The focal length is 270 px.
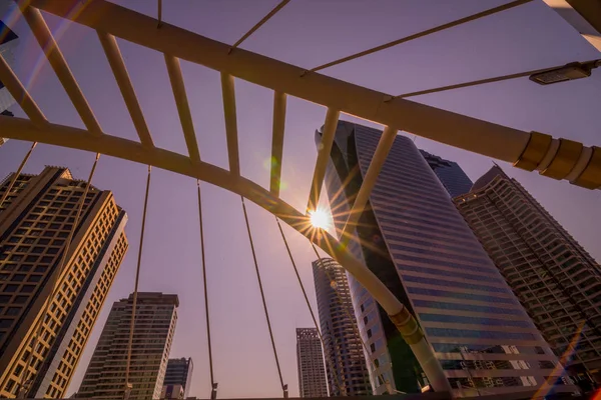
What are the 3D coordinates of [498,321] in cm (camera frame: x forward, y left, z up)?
(6950, -5004, -3079)

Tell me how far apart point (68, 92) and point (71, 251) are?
3207 inches

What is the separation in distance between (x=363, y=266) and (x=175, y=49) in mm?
5239

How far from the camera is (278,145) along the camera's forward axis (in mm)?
4715

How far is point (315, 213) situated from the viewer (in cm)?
602

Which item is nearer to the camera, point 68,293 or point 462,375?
point 462,375

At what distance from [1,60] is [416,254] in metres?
80.2

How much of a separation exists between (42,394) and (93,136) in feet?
264

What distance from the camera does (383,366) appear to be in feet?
200

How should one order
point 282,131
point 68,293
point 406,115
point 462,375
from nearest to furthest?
point 406,115, point 282,131, point 462,375, point 68,293

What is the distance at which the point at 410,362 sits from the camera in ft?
188

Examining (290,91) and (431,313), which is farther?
(431,313)

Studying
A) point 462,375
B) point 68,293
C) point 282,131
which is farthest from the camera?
point 68,293

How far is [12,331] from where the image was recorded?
2036 inches

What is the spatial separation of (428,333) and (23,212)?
101256 mm

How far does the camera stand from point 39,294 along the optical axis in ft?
188

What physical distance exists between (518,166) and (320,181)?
3.12 metres

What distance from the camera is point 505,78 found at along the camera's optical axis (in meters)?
3.06

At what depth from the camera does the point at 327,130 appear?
14.4 feet

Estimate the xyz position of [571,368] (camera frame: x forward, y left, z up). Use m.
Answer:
(73.75, -72.73, -45.31)

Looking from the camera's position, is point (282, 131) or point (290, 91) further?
point (282, 131)

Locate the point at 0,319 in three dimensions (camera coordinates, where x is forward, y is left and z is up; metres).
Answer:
(52.53, 57.36, -22.89)

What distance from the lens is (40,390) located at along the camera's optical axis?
54625 millimetres
